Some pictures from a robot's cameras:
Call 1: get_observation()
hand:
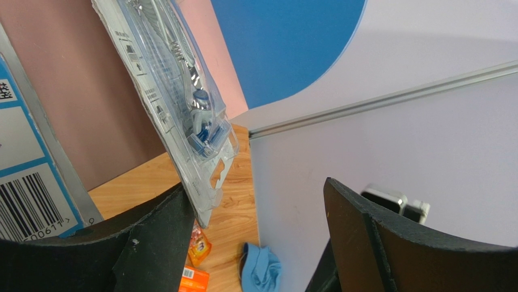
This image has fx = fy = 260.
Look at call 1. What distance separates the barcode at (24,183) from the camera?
approximately 8.4 cm
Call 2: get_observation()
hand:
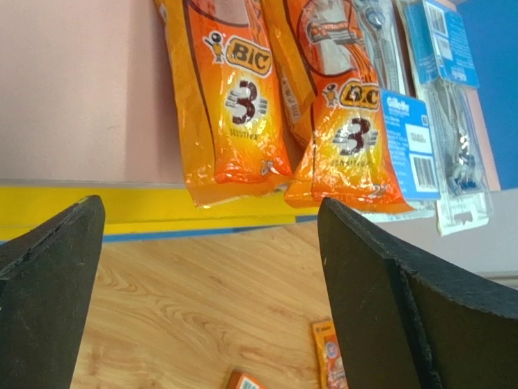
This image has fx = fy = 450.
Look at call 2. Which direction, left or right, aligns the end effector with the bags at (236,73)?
right
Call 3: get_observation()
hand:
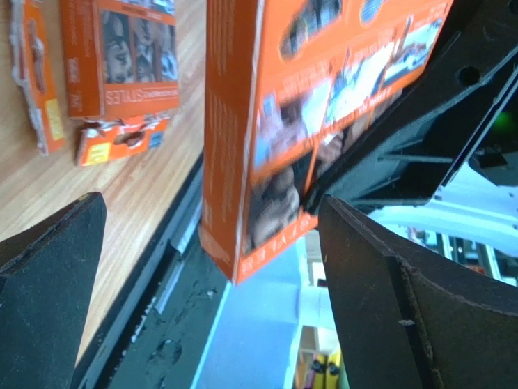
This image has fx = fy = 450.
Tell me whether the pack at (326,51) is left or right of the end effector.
right
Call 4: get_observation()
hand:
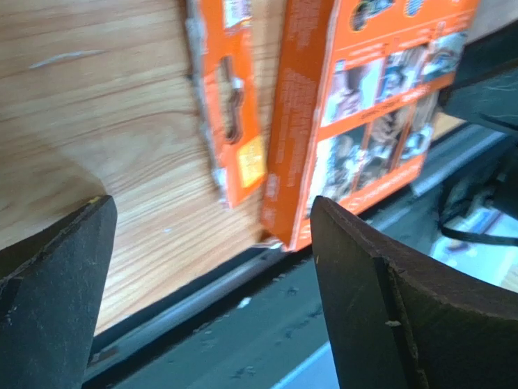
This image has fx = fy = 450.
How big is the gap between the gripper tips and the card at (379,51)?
approximately 8.4 cm
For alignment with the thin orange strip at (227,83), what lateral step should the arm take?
0.5 cm to the right
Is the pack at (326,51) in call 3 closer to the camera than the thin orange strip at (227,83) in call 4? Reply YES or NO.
YES
